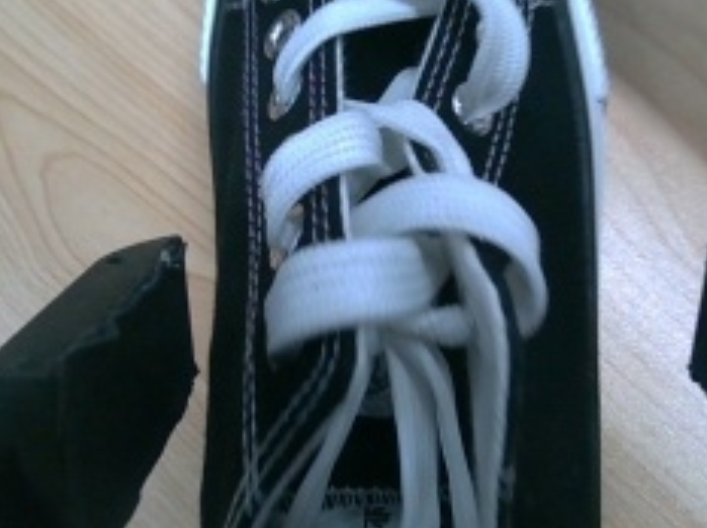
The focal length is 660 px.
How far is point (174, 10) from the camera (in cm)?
19.0
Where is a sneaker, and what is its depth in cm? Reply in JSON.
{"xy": [405, 68], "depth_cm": 11.4}
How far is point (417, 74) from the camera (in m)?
0.11
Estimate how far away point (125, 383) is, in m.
0.07
